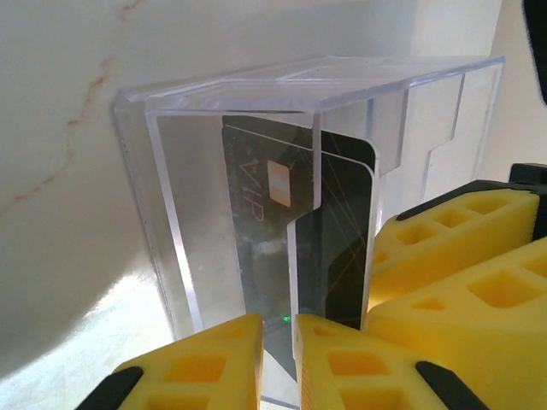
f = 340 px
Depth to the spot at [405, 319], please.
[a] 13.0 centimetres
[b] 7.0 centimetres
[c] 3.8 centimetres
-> b
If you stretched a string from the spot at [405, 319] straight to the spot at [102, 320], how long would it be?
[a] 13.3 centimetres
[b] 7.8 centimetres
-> b
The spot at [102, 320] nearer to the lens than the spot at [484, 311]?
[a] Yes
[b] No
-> b
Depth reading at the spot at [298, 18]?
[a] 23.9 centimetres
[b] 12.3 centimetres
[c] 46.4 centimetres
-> b
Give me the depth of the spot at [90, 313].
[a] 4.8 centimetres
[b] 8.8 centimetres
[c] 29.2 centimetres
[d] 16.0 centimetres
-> b
